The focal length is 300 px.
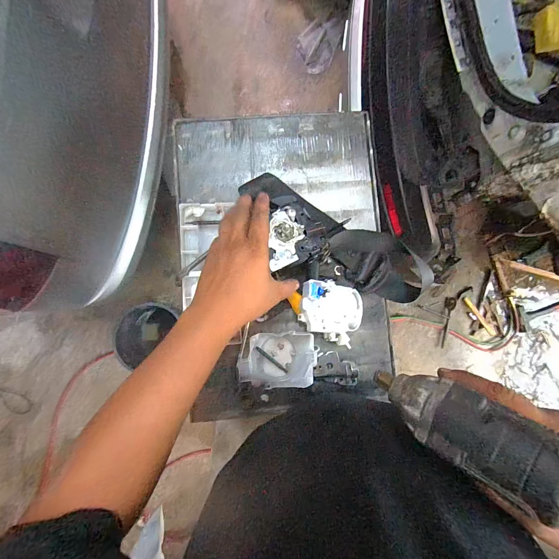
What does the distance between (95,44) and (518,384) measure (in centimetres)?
205.1

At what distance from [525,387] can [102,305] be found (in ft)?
6.533

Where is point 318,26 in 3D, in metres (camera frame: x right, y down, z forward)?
(0.194, -1.253, 1.480)

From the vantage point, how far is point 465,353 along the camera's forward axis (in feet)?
4.596

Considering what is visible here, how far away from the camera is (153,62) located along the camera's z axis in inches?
39.88

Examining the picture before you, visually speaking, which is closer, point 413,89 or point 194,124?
point 194,124

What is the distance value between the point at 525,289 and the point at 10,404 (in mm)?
2390

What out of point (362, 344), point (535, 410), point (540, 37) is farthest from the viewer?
point (540, 37)

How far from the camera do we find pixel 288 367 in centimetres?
46.8

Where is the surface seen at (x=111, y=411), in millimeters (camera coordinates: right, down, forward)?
(-162, 127, 288)

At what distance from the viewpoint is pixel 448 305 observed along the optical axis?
1.392 metres

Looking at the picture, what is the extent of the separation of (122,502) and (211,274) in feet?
0.740

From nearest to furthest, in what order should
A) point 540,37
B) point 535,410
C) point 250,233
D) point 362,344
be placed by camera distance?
point 535,410, point 250,233, point 362,344, point 540,37

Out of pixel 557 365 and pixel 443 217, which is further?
pixel 557 365

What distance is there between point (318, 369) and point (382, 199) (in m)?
0.741

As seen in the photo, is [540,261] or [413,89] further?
[540,261]

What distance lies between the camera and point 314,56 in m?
1.487

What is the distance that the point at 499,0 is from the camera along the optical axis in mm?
732

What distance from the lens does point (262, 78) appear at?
1528 mm

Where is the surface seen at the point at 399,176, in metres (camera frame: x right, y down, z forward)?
(0.378, -0.324, 0.941)

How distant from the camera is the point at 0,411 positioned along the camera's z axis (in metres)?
1.278

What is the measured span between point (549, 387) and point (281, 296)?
69.18 inches

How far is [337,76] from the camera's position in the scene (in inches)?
60.63
